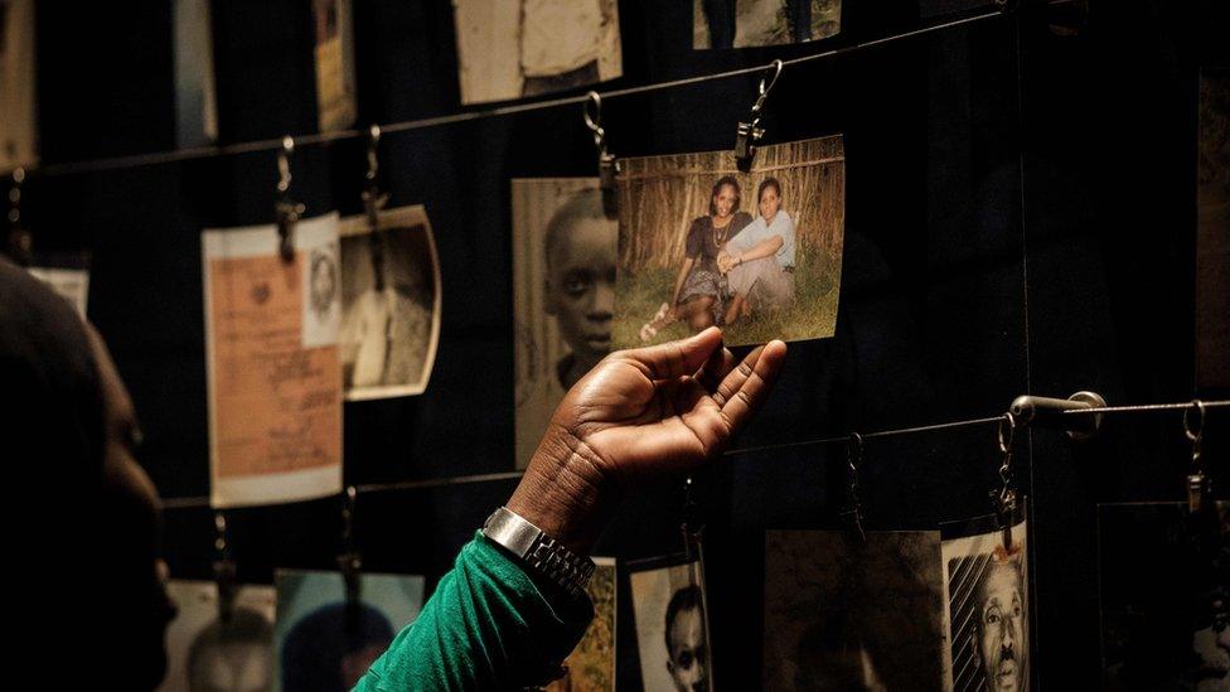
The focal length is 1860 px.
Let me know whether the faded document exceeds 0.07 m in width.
Yes.
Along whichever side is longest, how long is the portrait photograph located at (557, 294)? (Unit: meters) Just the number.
0.180
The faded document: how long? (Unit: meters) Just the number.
0.193
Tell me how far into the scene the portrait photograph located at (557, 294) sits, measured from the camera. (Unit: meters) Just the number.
1.140
